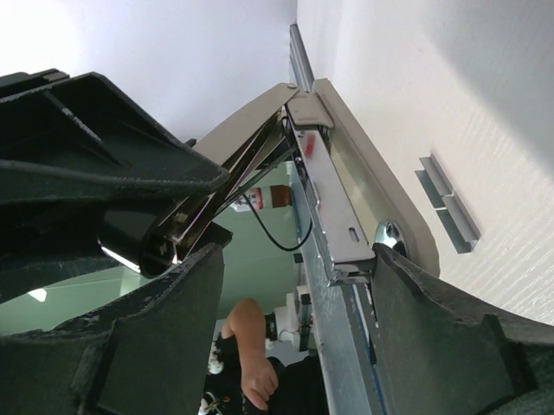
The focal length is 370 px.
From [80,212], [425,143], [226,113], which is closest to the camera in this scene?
[80,212]

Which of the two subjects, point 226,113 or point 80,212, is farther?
point 226,113

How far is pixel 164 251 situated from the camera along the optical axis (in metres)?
0.143

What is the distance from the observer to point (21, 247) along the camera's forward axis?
156 millimetres

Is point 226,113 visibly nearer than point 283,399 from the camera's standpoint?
Yes

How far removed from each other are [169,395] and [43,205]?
11.8 cm

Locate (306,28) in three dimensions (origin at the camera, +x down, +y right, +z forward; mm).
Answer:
(-304, 52, 628)

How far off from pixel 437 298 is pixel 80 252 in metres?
0.136

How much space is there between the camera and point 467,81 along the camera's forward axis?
0.627 feet

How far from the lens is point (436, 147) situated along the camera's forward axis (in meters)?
0.233

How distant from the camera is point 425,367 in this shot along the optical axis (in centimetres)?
8.4

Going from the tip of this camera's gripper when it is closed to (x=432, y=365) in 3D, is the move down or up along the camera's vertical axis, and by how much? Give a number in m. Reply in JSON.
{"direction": "down", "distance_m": 0.018}

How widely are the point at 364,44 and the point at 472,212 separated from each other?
0.215m

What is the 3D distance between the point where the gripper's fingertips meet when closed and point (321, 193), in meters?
0.026

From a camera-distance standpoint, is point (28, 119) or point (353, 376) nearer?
point (28, 119)

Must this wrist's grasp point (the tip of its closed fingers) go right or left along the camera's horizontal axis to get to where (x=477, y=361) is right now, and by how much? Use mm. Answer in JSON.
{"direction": "right", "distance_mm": 26}

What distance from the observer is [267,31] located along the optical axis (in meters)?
0.795

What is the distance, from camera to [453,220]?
0.221 metres

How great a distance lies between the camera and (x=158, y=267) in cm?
14.1

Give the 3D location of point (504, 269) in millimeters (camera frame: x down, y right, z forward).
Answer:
(31, 114, 179)

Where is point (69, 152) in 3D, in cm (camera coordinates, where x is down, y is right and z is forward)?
(-2.1, -8.0, 14.8)

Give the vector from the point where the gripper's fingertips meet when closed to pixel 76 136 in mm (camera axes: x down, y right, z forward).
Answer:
(-45, -86, 1)

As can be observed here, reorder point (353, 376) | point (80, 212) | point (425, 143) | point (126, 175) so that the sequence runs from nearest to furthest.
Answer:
point (126, 175) < point (80, 212) < point (425, 143) < point (353, 376)

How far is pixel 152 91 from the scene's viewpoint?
2.876 feet

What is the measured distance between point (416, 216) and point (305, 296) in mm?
868

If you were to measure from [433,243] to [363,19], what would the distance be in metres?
0.284

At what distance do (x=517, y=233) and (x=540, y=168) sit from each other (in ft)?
0.113
